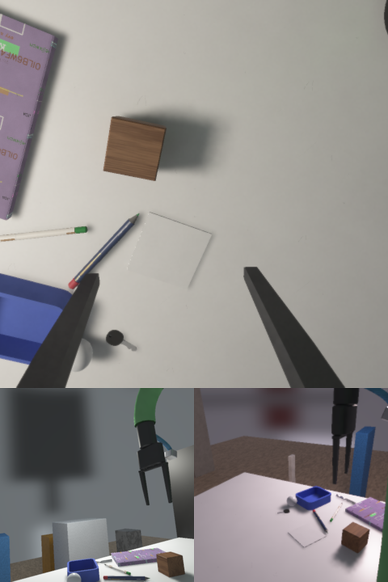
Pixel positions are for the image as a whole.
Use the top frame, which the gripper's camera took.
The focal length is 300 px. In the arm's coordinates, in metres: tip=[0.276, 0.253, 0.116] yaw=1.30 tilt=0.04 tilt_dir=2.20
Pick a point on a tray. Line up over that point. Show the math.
Tray: at (8, 318)
Going straight down, the gripper lands at: (162, 182)
Error right in the picture ≈ -0.213 m
Error up in the picture ≈ -0.174 m
Picture right, in the arm's axes = (cos(yaw), sin(yaw)) = (cos(1.30), sin(1.30)) = (0.267, 0.964)
Picture up, in the arm's axes = (-sin(yaw), cos(yaw)) = (-0.964, 0.267)
Move = error right × picture right + error up × picture up = -0.213 × (0.267, 0.964) + (-0.174) × (-0.964, 0.267) = (0.111, -0.252) m
Target = tip + move = (0.276, 0.253) + (0.111, -0.252) = (0.387, 0.001) m
Length of the move = √(0.111² + (-0.252)²) = 0.275 m
Already lined up (within 0.02 m)? 0.275 ≥ 0.02, so no
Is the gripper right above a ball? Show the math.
Ball: at (82, 356)
Going straight down, the gripper lands at: (162, 182)
Error right in the picture ≈ -0.112 m
Error up in the picture ≈ -0.216 m
Picture right, in the arm's axes = (cos(yaw), sin(yaw)) = (cos(1.30), sin(1.30)) = (0.267, 0.964)
Picture up, in the arm's axes = (-sin(yaw), cos(yaw)) = (-0.964, 0.267)
Move = error right × picture right + error up × picture up = -0.112 × (0.267, 0.964) + (-0.216) × (-0.964, 0.267) = (0.178, -0.166) m
Target = tip + move = (0.276, 0.253) + (0.178, -0.166) = (0.454, 0.087) m
Length of the move = √(0.178² + (-0.166)²) = 0.243 m
Lined up (within 0.02 m)? 0.243 ≥ 0.02, so no
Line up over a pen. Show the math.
Pen: at (103, 252)
Going straight down, the gripper lands at: (162, 182)
Error right in the picture ≈ -0.078 m
Error up in the picture ≈ -0.082 m
Picture right, in the arm's axes = (cos(yaw), sin(yaw)) = (cos(1.30), sin(1.30)) = (0.267, 0.964)
Picture up, in the arm's axes = (-sin(yaw), cos(yaw)) = (-0.964, 0.267)
Move = error right × picture right + error up × picture up = -0.078 × (0.267, 0.964) + (-0.082) × (-0.964, 0.267) = (0.058, -0.097) m
Target = tip + move = (0.276, 0.253) + (0.058, -0.097) = (0.334, 0.156) m
Length of the move = √(0.058² + (-0.097)²) = 0.113 m
Already lined up (within 0.02 m)? 0.113 ≥ 0.02, so no
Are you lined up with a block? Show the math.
Block: at (134, 148)
Going straight down, the gripper lands at: (162, 182)
Error right in the picture ≈ -0.027 m
Error up in the picture ≈ 0.050 m
Picture right, in the arm's axes = (cos(yaw), sin(yaw)) = (cos(1.30), sin(1.30)) = (0.267, 0.964)
Picture up, in the arm's axes = (-sin(yaw), cos(yaw)) = (-0.964, 0.267)
Move = error right × picture right + error up × picture up = -0.027 × (0.267, 0.964) + 0.050 × (-0.964, 0.267) = (-0.055, -0.013) m
Target = tip + move = (0.276, 0.253) + (-0.055, -0.013) = (0.221, 0.240) m
Length of the move = √((-0.055)² + (-0.013)²) = 0.057 m
Lined up (within 0.02 m)? 0.057 ≥ 0.02, so no
